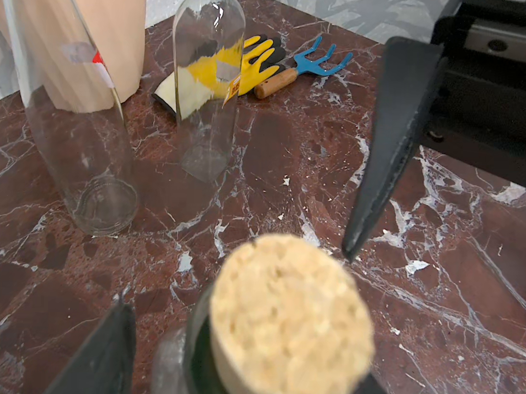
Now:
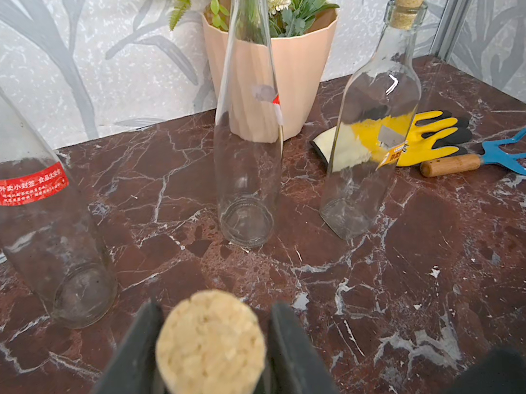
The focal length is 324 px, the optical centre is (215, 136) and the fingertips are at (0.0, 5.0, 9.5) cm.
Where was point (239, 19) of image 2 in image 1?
out of view
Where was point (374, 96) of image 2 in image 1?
[202, 32]
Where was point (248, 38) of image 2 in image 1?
out of view
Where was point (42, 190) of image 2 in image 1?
out of view
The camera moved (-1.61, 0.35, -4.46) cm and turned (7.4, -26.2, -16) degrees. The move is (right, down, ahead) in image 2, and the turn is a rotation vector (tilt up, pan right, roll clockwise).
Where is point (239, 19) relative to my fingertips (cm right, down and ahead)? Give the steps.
Match in image 1: out of view, so can't triangulate
Estimated depth: about 26.4 cm
Right of the camera: about 2.0 cm
Down from the camera: about -8.9 cm
Offset = (right, down, depth) - fingertips = (2.0, -8.9, 26.4) - (0.0, 5.0, 9.5) = (2.0, -13.9, 16.9) cm
Between the fingers? no
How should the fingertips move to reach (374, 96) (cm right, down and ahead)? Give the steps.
Match in image 1: (202, 32)
Lens distortion: small, but non-square pixels can throw off triangulation
Estimated depth: about 29.9 cm
Right of the camera: about 14.8 cm
Down from the camera: about -3.5 cm
Offset = (right, down, depth) - fingertips = (14.8, -3.5, 29.9) - (0.0, 5.0, 9.5) = (14.8, -8.5, 20.4) cm
Between the fingers? no
